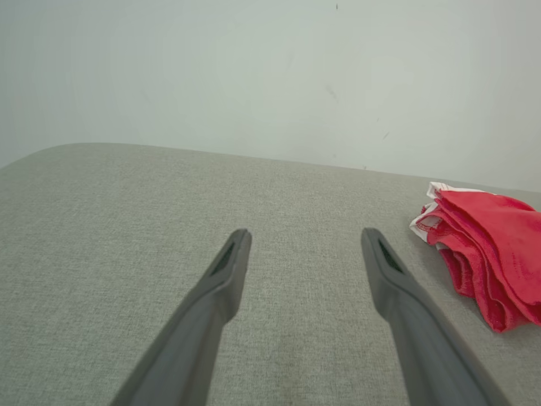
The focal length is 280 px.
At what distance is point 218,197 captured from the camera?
0.313 metres

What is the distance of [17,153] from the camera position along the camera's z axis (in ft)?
2.444

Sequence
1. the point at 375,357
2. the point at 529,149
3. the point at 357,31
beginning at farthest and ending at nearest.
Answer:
the point at 529,149 > the point at 357,31 > the point at 375,357

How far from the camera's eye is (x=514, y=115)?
620mm

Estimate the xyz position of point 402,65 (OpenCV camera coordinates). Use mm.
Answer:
(291, -305, 578)

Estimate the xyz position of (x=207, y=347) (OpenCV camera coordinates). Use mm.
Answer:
(-15, 34, 67)

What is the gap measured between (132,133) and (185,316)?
2.393 ft

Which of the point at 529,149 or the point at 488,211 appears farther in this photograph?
the point at 529,149

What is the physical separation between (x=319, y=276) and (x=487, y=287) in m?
0.128

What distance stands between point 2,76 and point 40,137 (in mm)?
151

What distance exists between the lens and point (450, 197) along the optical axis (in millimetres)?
240

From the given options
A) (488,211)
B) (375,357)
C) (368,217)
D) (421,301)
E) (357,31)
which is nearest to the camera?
(421,301)

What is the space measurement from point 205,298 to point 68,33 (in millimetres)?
759

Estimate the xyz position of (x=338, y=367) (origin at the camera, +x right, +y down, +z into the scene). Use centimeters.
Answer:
(4.1, 10.2, 16.8)

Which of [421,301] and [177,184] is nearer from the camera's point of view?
[421,301]

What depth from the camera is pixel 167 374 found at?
5.7 centimetres

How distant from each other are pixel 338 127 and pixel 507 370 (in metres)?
0.572

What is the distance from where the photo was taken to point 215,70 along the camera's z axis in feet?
1.994

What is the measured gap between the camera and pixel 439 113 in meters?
0.628

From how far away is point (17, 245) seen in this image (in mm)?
239

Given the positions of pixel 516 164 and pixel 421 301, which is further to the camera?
pixel 516 164

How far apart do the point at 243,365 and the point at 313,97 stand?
0.579m

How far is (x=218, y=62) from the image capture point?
0.599 m
